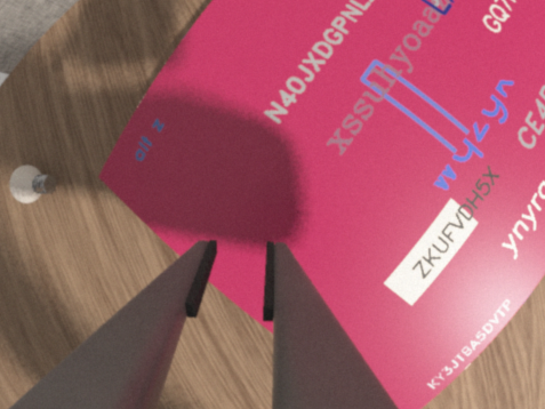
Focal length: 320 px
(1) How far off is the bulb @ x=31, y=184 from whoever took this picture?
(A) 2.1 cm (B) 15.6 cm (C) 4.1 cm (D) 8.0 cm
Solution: B
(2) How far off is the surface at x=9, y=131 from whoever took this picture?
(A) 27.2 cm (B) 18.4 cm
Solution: B
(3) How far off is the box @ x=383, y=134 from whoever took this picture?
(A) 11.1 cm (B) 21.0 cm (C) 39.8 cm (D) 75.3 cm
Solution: A
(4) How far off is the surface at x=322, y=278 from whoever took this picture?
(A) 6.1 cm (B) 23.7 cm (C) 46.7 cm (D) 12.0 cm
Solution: D
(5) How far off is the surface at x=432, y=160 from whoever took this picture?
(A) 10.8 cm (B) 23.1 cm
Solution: A
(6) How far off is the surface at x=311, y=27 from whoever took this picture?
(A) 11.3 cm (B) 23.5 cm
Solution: A
